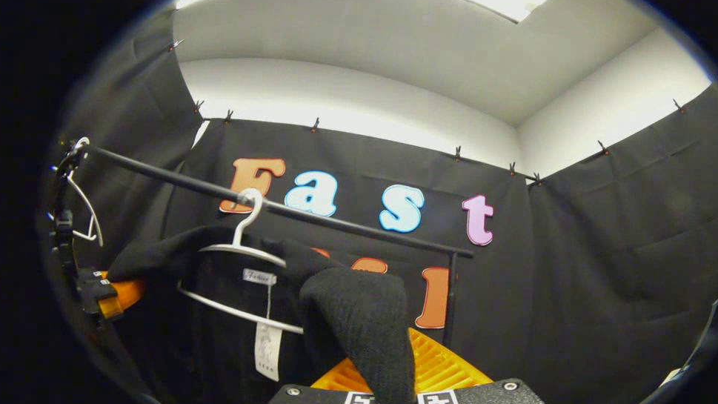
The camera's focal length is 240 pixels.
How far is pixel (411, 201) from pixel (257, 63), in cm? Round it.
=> Approx. 222 cm
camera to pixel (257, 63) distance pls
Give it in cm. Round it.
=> Approx. 185 cm
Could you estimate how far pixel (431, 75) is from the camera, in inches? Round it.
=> Approx. 86 in
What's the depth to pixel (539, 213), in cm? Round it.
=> Approx. 110 cm
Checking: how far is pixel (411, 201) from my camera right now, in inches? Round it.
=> Approx. 43 in
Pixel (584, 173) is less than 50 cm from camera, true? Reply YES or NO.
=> NO
